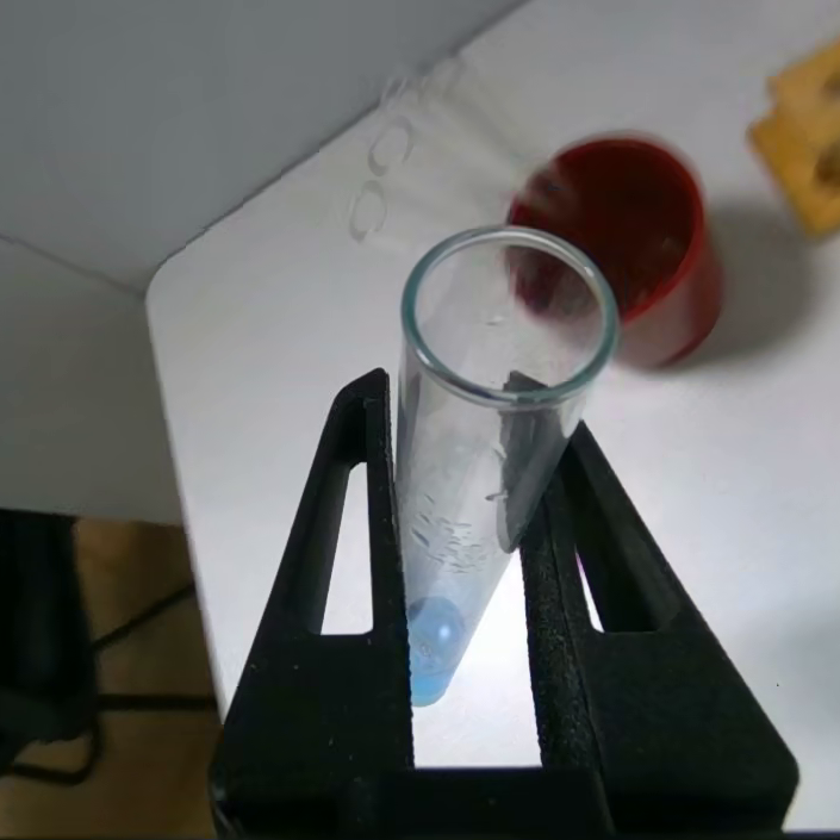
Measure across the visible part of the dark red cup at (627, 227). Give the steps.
Real span ≈ 10.2 cm
Opposite edges: (560, 152), (714, 324)
Apparent span = √((714 - 560)² + (324 - 152)²) = 231 px
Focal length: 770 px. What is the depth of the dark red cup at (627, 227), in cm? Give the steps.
Distance = focal length × real span / apparent span = 770 × 10.2 / 231 = 34.0 cm
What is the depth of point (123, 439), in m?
0.843
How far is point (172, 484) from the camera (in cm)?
100.9
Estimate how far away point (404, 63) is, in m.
0.472
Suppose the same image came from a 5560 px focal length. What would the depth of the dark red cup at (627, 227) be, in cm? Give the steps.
Distance = focal length × real span / apparent span = 5560 × 10.2 / 231 = 245.5 cm
